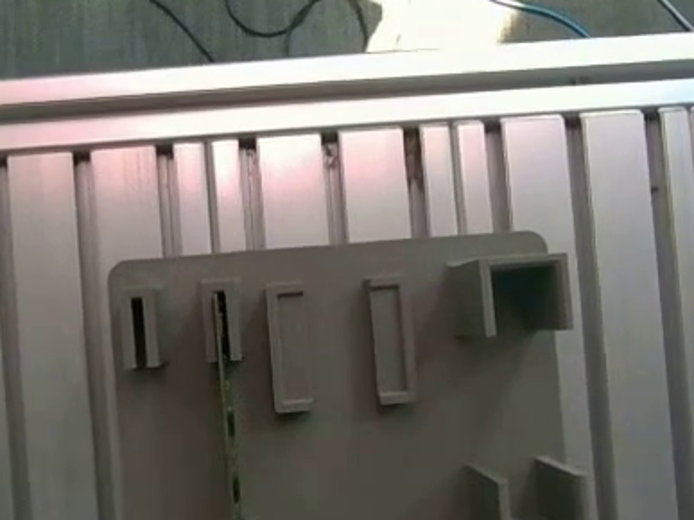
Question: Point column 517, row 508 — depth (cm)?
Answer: Approximately 33.3 centimetres.

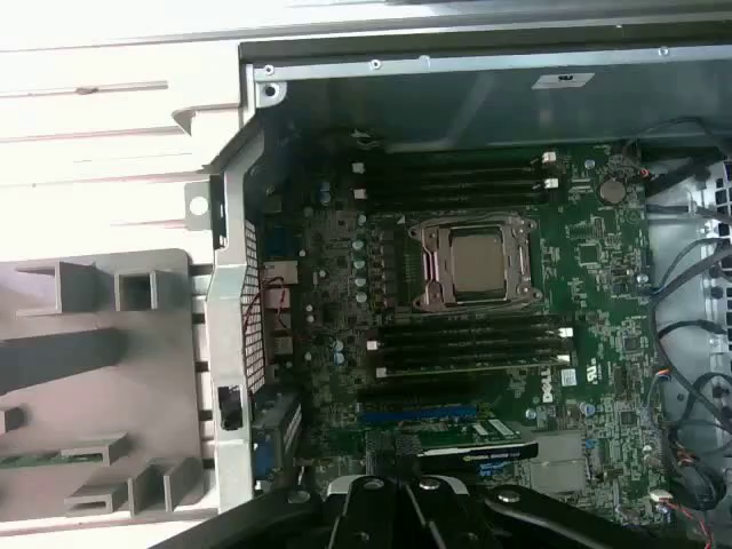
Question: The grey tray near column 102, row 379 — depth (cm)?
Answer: Approximately 36.0 centimetres.

